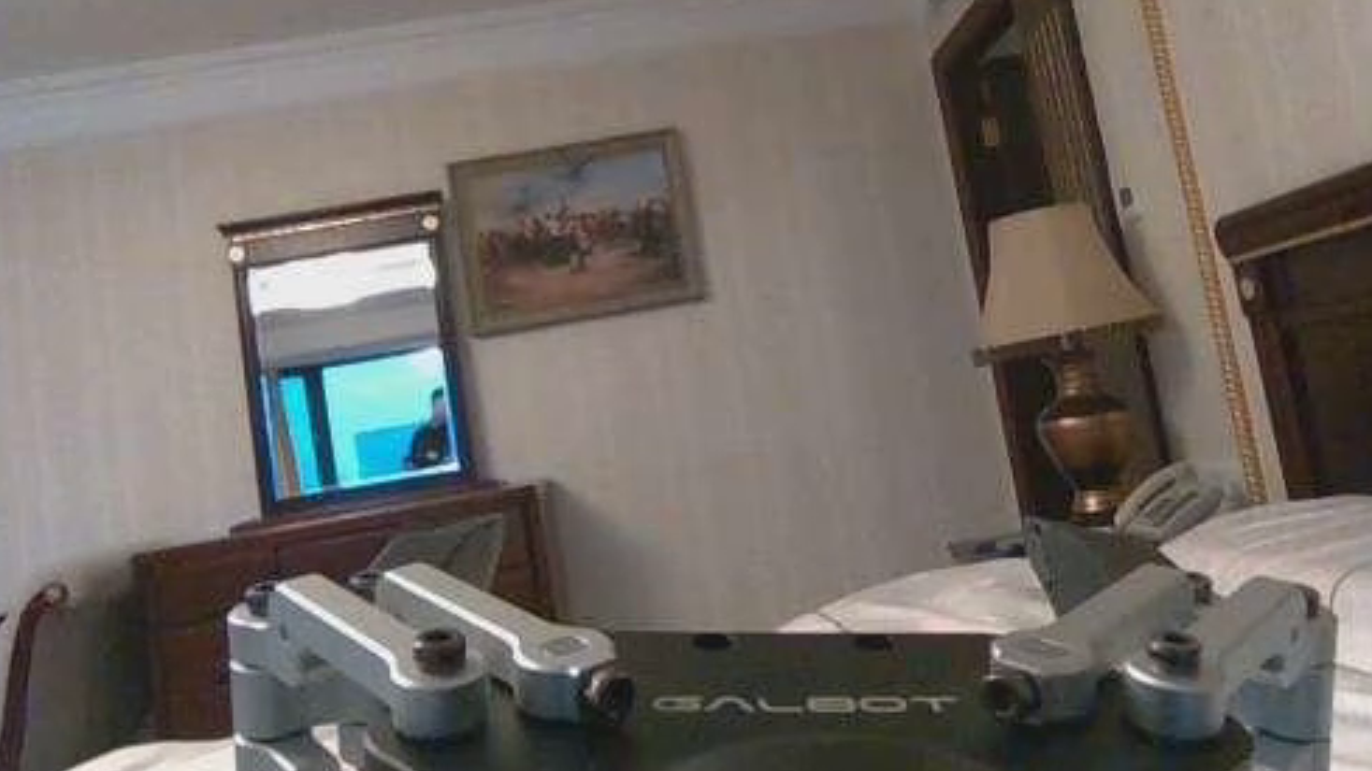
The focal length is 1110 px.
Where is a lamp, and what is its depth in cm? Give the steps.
Location: (1059, 290)
Endpoints: (1051, 454), (1079, 203)
Apparent size = sqrt((1079 - 1051)^2 + (454 - 203)^2) = 253 px
Actual size ≈ 57.3 cm
Distance from the camera = focal length * actual size / apparent size = 1110 * 57.3 / 253 = 251.4 cm
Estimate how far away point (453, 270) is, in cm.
367.8
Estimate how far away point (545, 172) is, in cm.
374.7
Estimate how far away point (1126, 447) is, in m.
2.429
